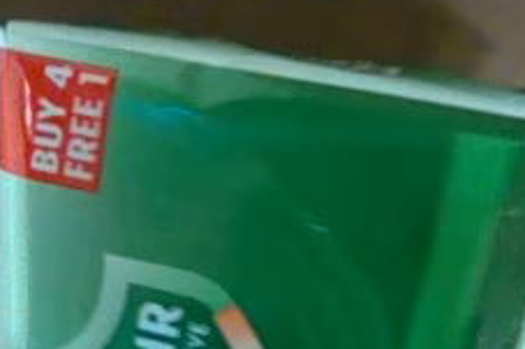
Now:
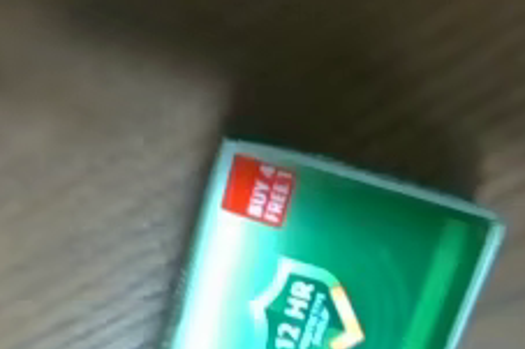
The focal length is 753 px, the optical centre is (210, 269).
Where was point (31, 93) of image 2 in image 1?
out of view
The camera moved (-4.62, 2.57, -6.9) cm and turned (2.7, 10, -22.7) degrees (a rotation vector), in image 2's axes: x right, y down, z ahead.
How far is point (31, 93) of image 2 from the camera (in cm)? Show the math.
In image 1: out of view, so can't triangulate
Depth ≈ 17.0 cm
